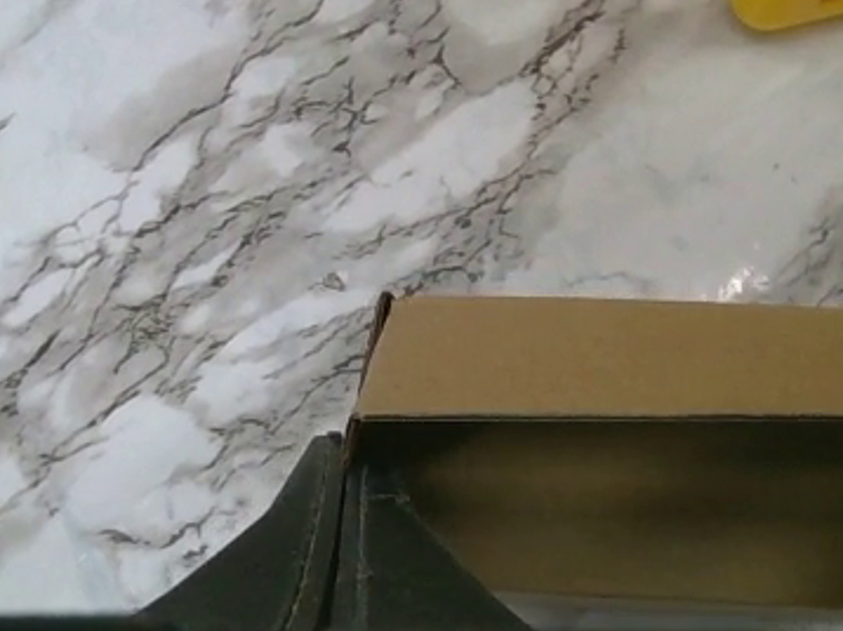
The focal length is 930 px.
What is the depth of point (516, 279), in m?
0.264
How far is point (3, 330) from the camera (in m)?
0.266
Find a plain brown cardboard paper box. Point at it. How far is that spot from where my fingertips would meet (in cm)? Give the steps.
Where the fingertips would meet: pixel (352, 459), depth ≈ 14.9 cm
Plain brown cardboard paper box: pixel (834, 462), depth ≈ 15.6 cm
Forward = object depth − fingertip depth = 15.6 − 14.9 = 0.7 cm
Right of the fingertips ≈ 8.1 cm
Down from the fingertips ≈ 0.2 cm
Straight-line distance = √(forward² + right² + down²) = √(0.7² + 8.1² + 0.2²) = 8.1 cm
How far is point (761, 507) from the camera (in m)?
0.158
